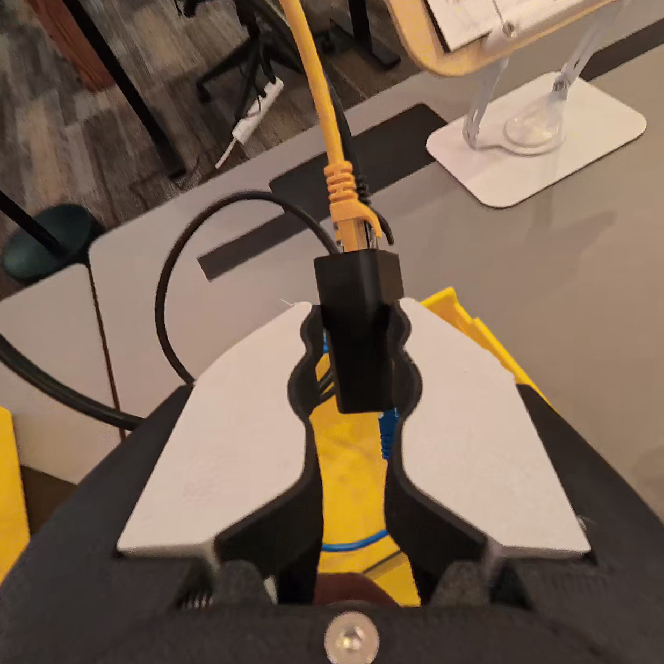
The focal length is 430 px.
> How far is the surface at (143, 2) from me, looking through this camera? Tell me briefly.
Close to 113.7 in.
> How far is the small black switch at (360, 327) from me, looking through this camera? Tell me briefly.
Close to 5.3 in.
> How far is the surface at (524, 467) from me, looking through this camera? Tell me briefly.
Close to 2.8 in.
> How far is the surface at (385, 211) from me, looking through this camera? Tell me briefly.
Close to 21.2 in.
